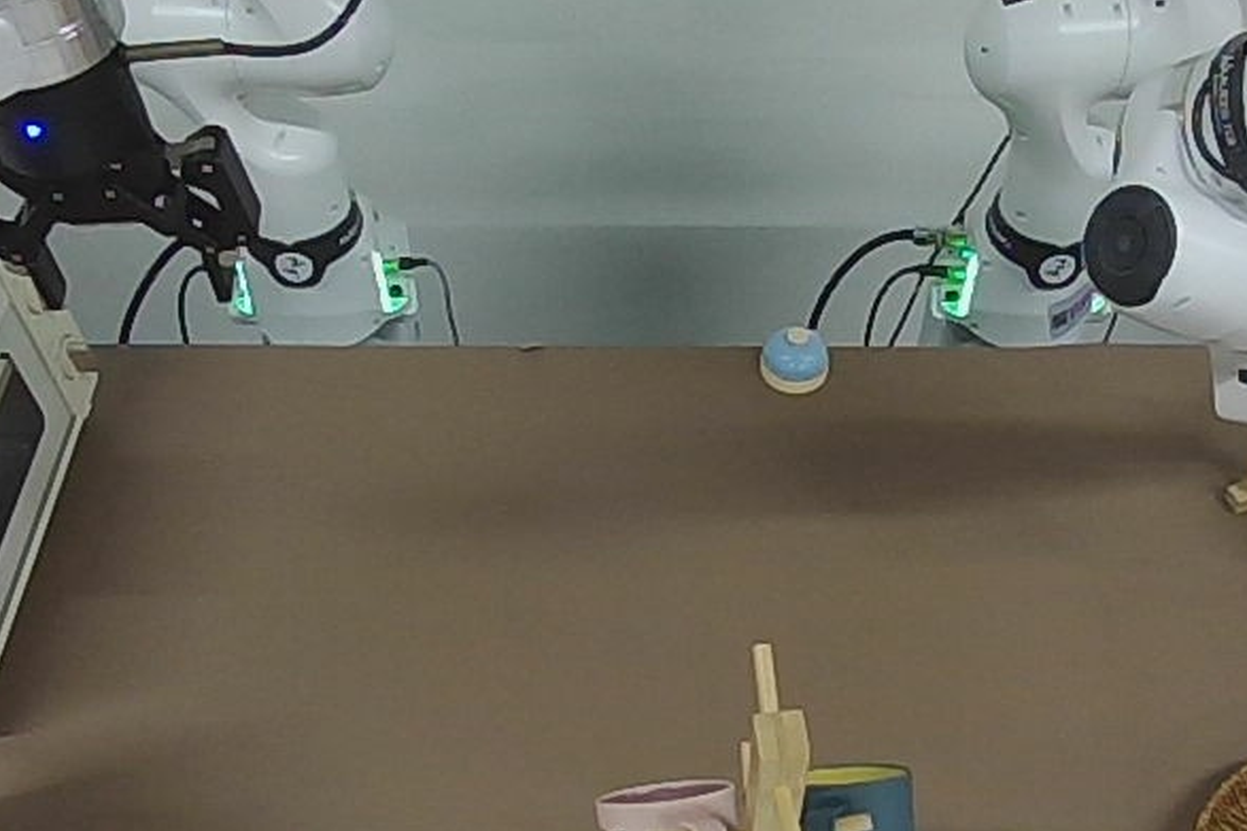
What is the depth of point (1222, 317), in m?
0.813
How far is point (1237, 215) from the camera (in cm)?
80.0
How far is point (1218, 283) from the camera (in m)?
0.791
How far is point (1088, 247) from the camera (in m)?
0.820
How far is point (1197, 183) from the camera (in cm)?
80.6
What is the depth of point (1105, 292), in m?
0.816
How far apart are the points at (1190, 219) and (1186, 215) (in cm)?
0.4
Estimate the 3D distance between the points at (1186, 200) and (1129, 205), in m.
0.033
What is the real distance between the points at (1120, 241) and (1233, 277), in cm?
7.1
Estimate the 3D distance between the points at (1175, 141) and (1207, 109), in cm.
2.5
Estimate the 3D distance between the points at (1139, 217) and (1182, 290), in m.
0.051
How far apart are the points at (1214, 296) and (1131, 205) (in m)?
0.076
